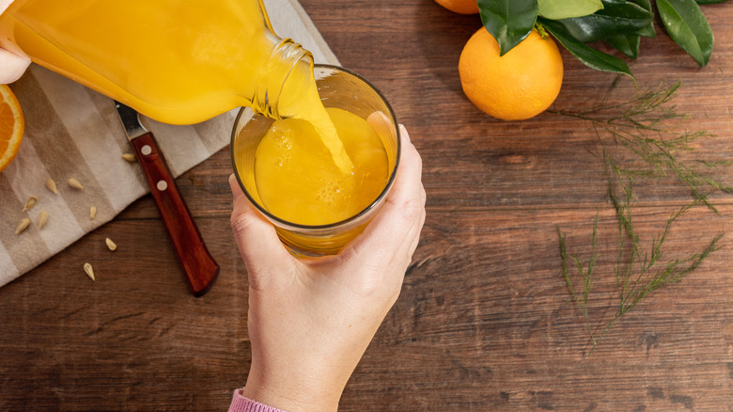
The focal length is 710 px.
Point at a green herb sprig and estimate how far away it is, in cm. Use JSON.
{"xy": [648, 162], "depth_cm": 49.7}
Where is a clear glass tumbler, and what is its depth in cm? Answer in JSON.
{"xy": [338, 98], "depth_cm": 38.9}
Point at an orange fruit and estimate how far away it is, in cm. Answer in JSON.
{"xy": [511, 75], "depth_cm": 45.0}
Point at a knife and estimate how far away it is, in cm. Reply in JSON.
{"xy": [171, 205], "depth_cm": 48.1}
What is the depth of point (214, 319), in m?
0.483
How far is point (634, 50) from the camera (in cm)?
49.3
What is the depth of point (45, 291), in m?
0.486
